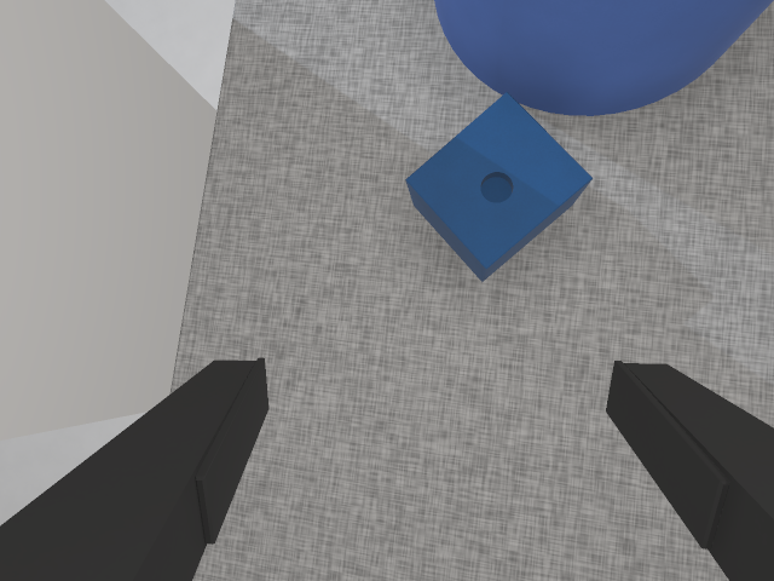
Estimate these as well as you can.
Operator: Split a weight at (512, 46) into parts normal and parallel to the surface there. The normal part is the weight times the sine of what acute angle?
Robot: Approximately 1 degree.
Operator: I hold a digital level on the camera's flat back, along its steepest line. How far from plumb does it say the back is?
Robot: Approximately 79 degrees.
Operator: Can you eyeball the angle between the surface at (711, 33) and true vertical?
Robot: Approximately 1 degree.
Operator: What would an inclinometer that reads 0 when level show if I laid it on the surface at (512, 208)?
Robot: Approximately 0 degrees.
